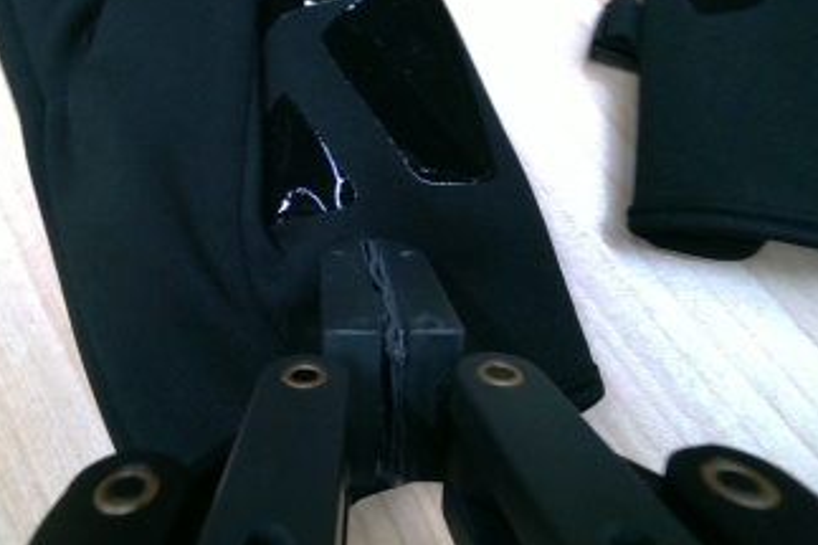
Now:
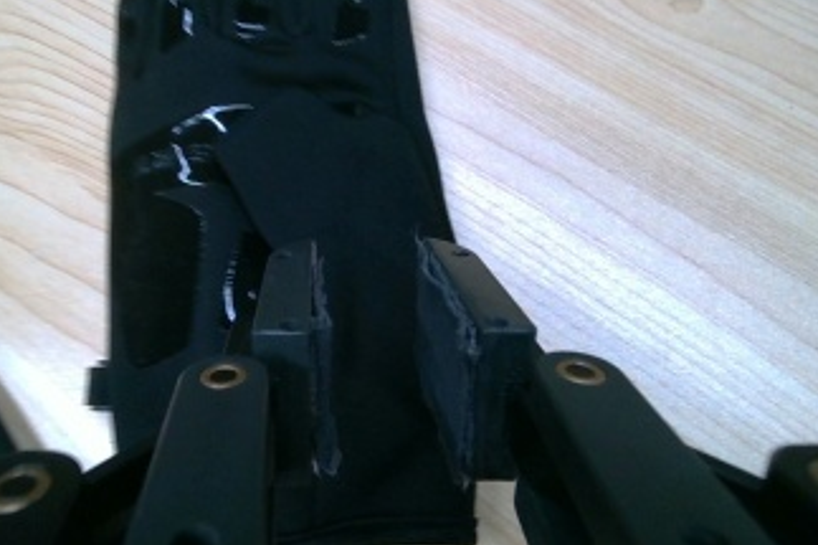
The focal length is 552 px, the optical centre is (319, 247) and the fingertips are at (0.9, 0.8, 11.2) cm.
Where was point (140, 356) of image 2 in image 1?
[702, 3]
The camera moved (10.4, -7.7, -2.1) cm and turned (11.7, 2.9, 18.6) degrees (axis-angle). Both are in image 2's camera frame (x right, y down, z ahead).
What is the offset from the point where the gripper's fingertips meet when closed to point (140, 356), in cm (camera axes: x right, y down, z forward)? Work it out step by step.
In image 1: (702, 3)
Lens distortion: small
With the camera's turn undone = (702, 3) rotated by (-11.7, -2.9, -18.6) degrees = (565, 41)
Disparity in x = 565 − 140 = 425 px
Pixels from centre = 565 − 319 = 246 px
Depth = (focal length × move right − pixels from centre × move ahead) / disparity = (552 × 10.4 − 246 × (-2.1)) / 425 = (5740.8 − (-516.6)) / 425 = 6257.4 / 425 = 14.7 cm
Right of the camera = (x − centre x) × depth / focal length = (140 − 319) × 14.7 / 552 = -4.8 cm
Down from the camera = (y − centre y) × depth / focal length = (356 − 247) × 14.7 / 552 = 2.9 cm
From the fingertips = (right, down, depth) − fingertips = (-4.8, 2.9, 14.7) − (0.9, 0.8, 11.2) = (-5.7, 2.1, 3.5) cm
Would the fingertips close on that exact spot? no
